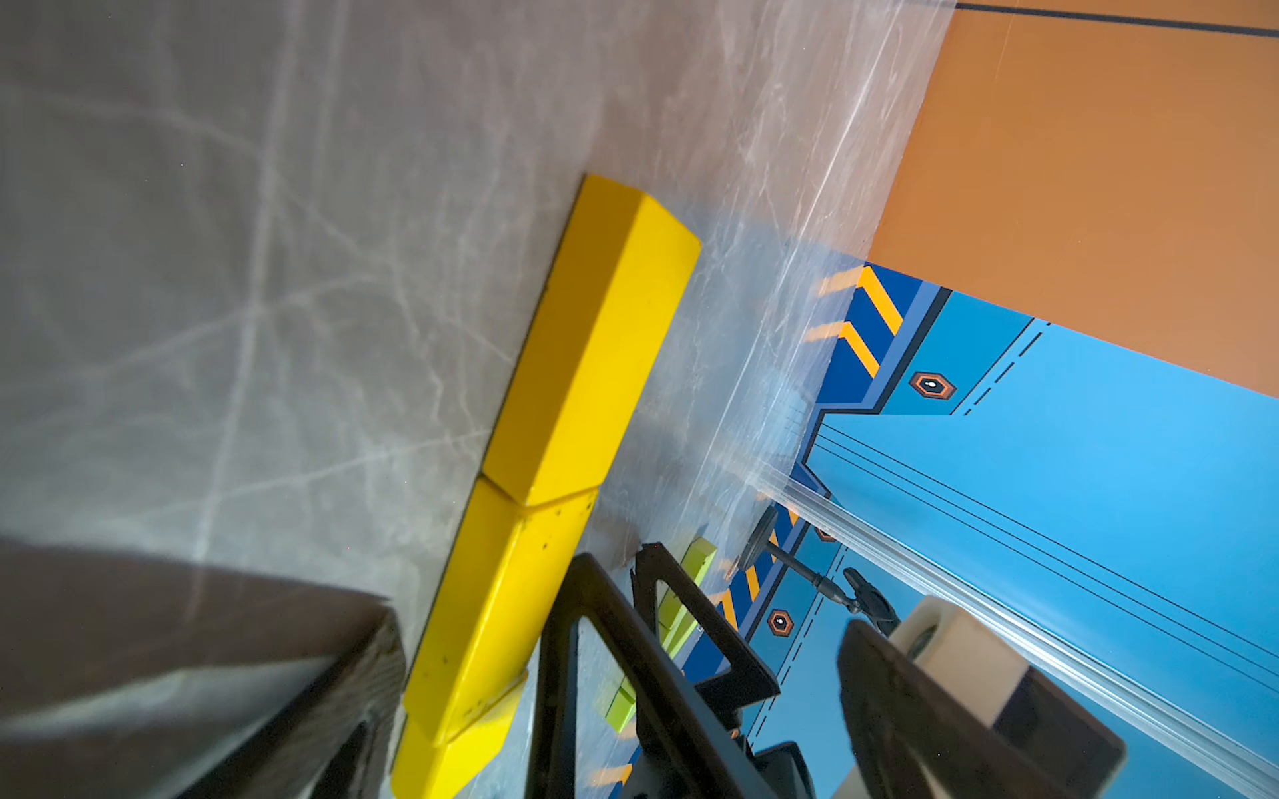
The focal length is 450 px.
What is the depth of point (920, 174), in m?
0.35
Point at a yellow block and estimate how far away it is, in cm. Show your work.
Location: (628, 251)
Endpoints: (532, 504), (649, 197)
Size in pixels = sqrt((649 - 532)^2 + (504 - 197)^2) = 329 px
Actual size: about 5.9 cm
Depth = focal length * actual size / size in pixels = 450 * 5.9 / 329 = 8.1 cm
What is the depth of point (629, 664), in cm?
12.4
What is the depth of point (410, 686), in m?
0.11
